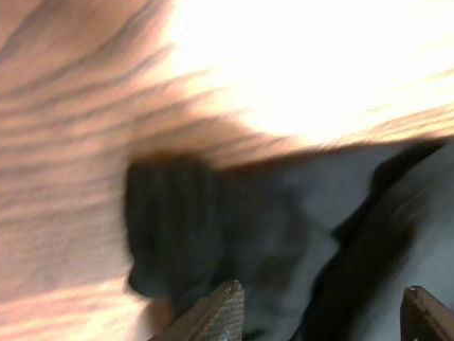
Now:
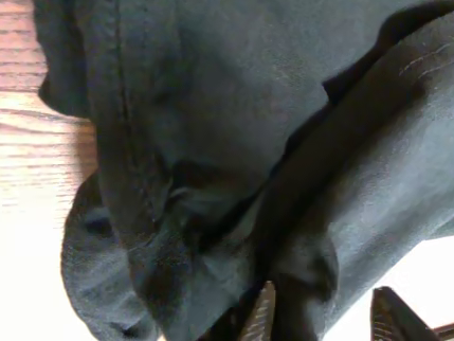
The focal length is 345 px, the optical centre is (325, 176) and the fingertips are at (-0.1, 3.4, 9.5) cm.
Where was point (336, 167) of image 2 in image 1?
[348, 310]
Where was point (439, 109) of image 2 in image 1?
[427, 246]
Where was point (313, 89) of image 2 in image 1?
[327, 239]
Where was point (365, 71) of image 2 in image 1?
[365, 216]
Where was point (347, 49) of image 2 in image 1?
[348, 202]
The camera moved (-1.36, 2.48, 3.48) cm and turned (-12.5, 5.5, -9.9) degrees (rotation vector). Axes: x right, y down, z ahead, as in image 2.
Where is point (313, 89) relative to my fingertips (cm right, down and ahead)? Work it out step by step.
Same point in image 1: (327, 239)
Lens distortion: small
Corrected for the turn = (327, 239) rotated by (12.5, -5.5, 9.9) degrees = (290, 160)
Disparity in y = 160 − 89 = 71 px
Pixels from centre = 160 − 176 = -16 px
Depth = (focal length × move down − pixels from centre × move ahead) ÷ disparity = (345 × 2.48 − (-16) × 3.48) ÷ 71 = (855.6 − (-55.68)) ÷ 71 = 911.28 ÷ 71 = 12.8 cm
Right of the camera = (x − centre x) × depth ÷ focal length = (313 − 325) × 12.8 ÷ 345 = -0.4 cm
Down from the camera = (y − centre y) × depth ÷ focal length = (89 − 176) × 12.8 ÷ 345 = -3.2 cm
From the fingertips = (right, down, depth) − fingertips = (-0.4, -3.2, 12.8) − (-0.1, 3.4, 9.5) = (-0.3, -6.6, 3.3) cm
Between the fingers? no
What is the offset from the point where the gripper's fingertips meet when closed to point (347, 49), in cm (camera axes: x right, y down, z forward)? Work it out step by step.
Same point in image 1: (348, 202)
Lens distortion: small
Corrected for the turn = (348, 202) rotated by (12.5, -5.5, 9.9) degrees = (317, 127)
Disparity in y = 127 − 49 = 78 px
Pixels from centre = 127 − 176 = -49 px
Depth = (focal length × move down − pixels from centre × move ahead) ÷ disparity = (345 × 2.48 − (-49) × 3.48) ÷ 78 = (855.6 − (-170.52)) ÷ 78 = 1026.12 ÷ 78 = 13.2 cm
Right of the camera = (x − centre x) × depth ÷ focal length = (347 − 325) × 13.2 ÷ 345 = 0.8 cm
Down from the camera = (y − centre y) × depth ÷ focal length = (49 − 176) × 13.2 ÷ 345 = -4.9 cm
From the fingertips = (right, down, depth) − fingertips = (0.8, -4.9, 13.2) − (-0.1, 3.4, 9.5) = (0.9, -8.3, 3.7) cm
Between the fingers? no
